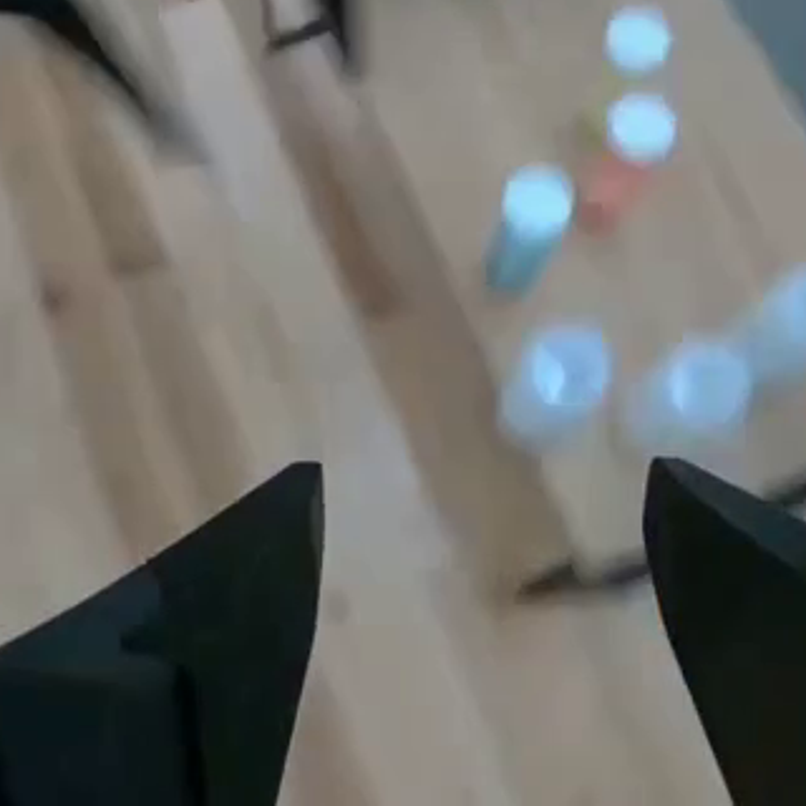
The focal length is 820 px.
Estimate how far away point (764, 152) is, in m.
0.39
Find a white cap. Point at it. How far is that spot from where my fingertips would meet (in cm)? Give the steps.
Where the fingertips would meet: pixel (491, 497), depth ≈ 10.9 cm
White cap: pixel (638, 114), depth ≈ 32.3 cm
Ahead = object depth - fingertip depth = 32.3 - 10.9 = 21.4 cm
Right of the fingertips ≈ 7.9 cm
Down from the fingertips ≈ -11.5 cm
Total distance = sqrt(ahead^2 + right^2 + down^2) = sqrt(21.4^2 + 7.9^2 + (-11.5)^2) = 25.5 cm
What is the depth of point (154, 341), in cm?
50.0
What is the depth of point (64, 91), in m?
0.55
